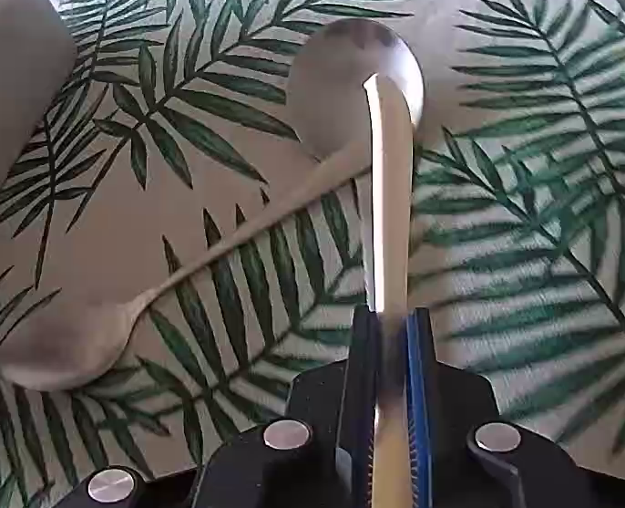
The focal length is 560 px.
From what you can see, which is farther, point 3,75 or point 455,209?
point 3,75

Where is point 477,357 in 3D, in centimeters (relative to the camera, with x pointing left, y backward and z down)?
(-4.1, -13.5, 2.7)

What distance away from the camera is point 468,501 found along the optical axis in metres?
0.073

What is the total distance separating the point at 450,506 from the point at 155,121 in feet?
0.544

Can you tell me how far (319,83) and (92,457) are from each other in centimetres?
13.1

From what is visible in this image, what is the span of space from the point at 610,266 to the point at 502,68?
7.6 centimetres

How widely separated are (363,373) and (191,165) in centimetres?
10.7

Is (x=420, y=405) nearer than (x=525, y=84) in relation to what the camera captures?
Yes

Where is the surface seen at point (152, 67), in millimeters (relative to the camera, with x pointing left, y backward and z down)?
(65, -208, -72)

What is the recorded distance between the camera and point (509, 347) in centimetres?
13.4

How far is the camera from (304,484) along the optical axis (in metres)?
0.078

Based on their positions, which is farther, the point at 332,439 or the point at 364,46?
the point at 364,46

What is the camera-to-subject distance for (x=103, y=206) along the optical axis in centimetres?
18.4

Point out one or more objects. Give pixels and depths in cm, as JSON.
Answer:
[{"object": "white plastic spoon", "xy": [390, 193], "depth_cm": 14.6}, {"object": "metal spoon", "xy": [344, 84], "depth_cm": 16.4}]

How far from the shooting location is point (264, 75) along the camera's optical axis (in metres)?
0.191

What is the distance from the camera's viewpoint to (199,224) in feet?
0.562

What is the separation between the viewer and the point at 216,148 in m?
0.182

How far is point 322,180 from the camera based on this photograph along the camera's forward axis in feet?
0.546
